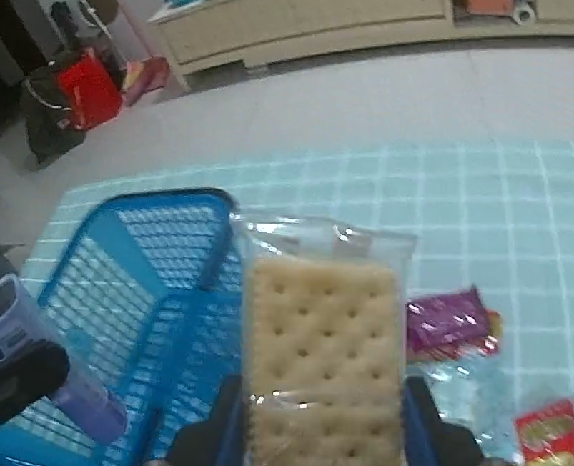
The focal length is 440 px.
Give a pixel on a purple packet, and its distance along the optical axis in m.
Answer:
(447, 322), 0.309 m

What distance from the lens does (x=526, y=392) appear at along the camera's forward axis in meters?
0.266

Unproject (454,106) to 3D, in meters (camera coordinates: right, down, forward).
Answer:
(0.477, -0.375, 1.170)

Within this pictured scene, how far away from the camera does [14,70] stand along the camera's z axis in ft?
9.772

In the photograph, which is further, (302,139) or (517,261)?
(302,139)

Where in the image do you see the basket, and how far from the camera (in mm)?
(149, 304), 438 mm

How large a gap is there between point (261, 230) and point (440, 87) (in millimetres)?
1289

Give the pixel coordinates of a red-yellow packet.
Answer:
[553,443]

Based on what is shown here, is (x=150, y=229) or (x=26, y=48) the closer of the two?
(x=150, y=229)

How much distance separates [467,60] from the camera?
1.303m

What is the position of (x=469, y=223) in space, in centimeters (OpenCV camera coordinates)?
(16.6, -1.1, 37.7)

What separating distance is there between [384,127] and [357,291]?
45.22 inches

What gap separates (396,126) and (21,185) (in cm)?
173.9

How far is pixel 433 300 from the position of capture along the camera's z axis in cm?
32.5

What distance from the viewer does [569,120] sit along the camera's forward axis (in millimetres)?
1009

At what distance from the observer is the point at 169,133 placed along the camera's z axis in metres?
1.579

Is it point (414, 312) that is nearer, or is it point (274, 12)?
point (414, 312)

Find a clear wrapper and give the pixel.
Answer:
(485, 403)

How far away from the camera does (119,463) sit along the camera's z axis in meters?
0.326

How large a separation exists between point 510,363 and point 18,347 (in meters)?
0.308

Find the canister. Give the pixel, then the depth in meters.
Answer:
(88, 405), 0.145 meters

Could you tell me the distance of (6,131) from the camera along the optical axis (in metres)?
2.567
